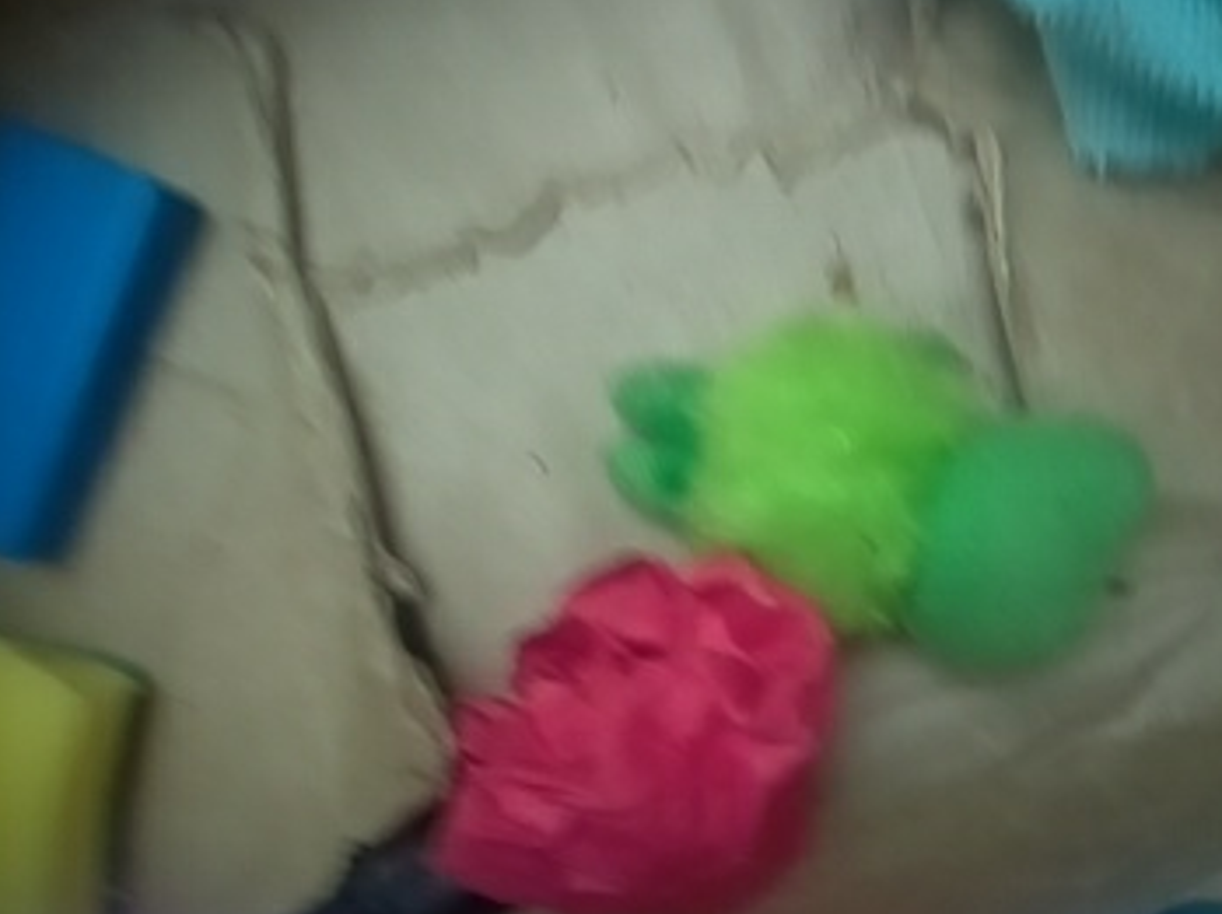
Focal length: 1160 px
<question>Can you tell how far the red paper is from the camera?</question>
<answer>6.0 inches</answer>
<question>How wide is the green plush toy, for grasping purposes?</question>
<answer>1.6 inches</answer>
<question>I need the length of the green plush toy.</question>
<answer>3.0 inches</answer>
